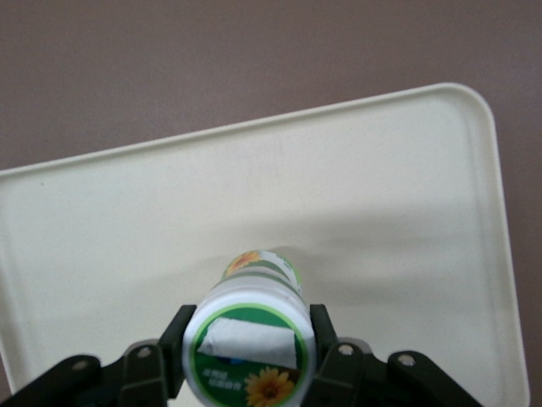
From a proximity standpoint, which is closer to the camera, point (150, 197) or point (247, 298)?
point (247, 298)

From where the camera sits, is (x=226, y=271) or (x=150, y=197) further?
(x=150, y=197)

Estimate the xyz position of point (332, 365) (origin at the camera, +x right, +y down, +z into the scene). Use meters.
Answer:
(0.017, 0.048, 0.096)

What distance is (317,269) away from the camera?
0.814 ft

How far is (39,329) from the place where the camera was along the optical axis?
0.843ft

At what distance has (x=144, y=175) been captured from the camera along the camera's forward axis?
9.63 inches

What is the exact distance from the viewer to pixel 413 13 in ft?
0.76

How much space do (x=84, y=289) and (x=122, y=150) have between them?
114 millimetres

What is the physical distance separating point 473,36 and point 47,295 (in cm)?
37.7

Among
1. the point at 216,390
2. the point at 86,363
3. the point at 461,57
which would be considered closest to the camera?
the point at 86,363

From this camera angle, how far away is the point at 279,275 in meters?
0.16

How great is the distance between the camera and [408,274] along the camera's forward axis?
247mm

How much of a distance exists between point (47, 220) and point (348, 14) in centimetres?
27.3

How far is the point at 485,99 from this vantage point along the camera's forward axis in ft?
0.78

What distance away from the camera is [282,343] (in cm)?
12.7

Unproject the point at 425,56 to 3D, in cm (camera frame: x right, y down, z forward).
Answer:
(10.9, -10.7, 23.5)

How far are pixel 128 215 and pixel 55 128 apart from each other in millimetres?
85

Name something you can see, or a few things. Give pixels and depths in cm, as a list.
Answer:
- green gum (252, 326): 12.7 cm
